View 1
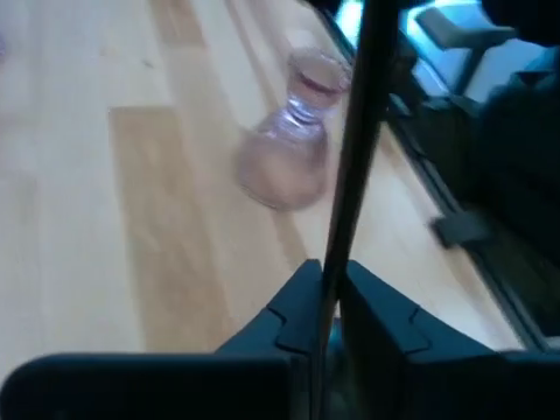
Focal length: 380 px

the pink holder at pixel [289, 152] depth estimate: 25.6 centimeters.
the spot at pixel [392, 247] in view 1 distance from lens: 27.8 centimeters.
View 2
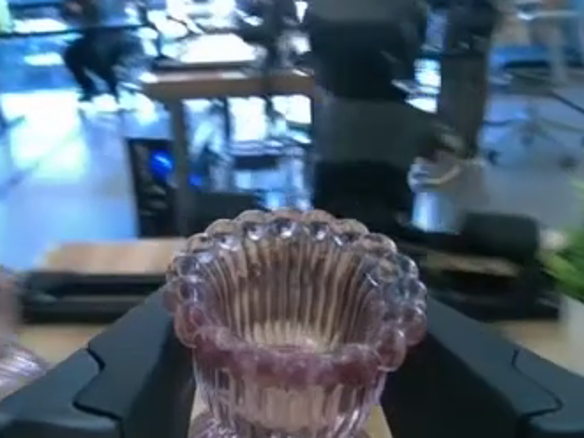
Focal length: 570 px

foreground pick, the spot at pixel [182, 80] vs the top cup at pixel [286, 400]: The top cup at pixel [286, 400].
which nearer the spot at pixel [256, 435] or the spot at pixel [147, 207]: The spot at pixel [256, 435].
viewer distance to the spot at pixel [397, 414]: 9.3 centimeters.
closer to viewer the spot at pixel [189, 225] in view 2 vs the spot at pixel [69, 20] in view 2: The spot at pixel [189, 225] in view 2.
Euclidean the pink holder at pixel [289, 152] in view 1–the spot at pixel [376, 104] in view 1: 19.5 centimeters.
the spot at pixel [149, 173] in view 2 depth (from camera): 243.6 centimeters.
